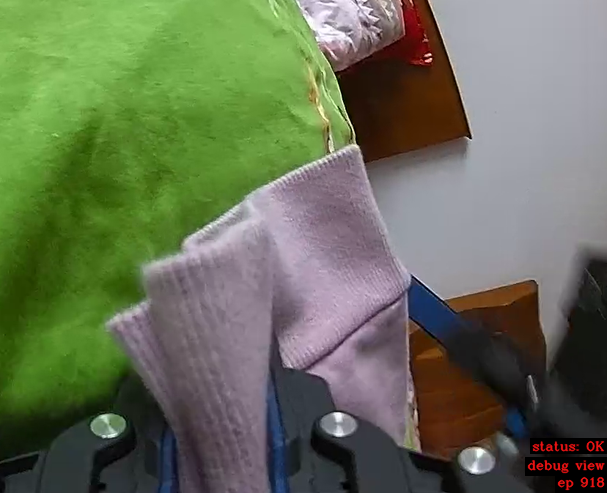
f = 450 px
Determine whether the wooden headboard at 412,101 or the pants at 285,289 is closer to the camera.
The pants
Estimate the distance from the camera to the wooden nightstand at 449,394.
About 5.7 feet
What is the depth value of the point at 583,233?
About 5.1 feet
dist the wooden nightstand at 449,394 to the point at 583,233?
About 2.8 feet
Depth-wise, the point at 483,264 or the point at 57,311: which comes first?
The point at 57,311
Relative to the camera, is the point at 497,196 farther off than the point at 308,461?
Yes
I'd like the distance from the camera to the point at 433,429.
About 5.9 feet
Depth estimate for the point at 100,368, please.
About 0.3 feet
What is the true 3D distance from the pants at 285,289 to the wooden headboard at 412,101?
About 5.0 feet
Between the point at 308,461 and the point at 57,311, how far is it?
About 0.2 feet
